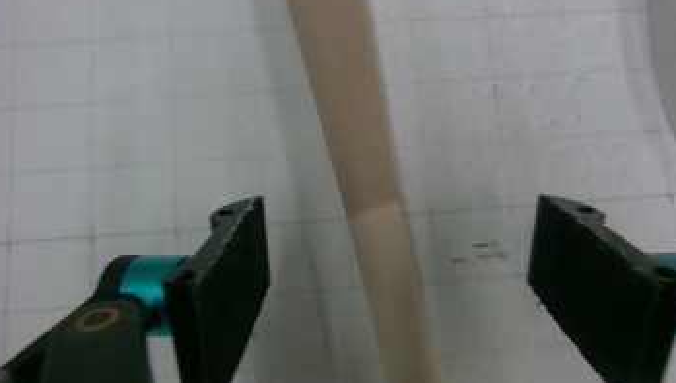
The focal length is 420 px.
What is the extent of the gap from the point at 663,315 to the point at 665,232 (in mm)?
73

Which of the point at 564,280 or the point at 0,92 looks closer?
the point at 564,280

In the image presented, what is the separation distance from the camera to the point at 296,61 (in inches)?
5.05

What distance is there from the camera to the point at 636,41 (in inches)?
4.99

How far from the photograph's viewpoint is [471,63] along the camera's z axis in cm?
12.7

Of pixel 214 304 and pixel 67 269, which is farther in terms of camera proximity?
pixel 67 269

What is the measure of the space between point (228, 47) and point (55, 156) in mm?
59

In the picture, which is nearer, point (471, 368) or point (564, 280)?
point (564, 280)

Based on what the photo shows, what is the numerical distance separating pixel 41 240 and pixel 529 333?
0.140 m

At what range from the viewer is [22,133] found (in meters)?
0.127

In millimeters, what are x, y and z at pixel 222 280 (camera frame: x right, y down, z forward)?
(-19, 15, 72)

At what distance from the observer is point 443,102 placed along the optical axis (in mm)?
125

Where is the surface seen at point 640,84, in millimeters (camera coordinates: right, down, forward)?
(92, -32, 125)

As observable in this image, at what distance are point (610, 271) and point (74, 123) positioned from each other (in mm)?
140

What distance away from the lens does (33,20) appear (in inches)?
5.22

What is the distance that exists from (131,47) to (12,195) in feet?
0.179

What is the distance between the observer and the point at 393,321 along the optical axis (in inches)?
4.53

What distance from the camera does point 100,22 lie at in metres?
0.132

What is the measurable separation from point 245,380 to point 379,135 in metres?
0.078

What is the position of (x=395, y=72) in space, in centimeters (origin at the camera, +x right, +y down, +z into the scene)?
(1.7, -3.5, 12.7)

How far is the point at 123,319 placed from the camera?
0.061 metres
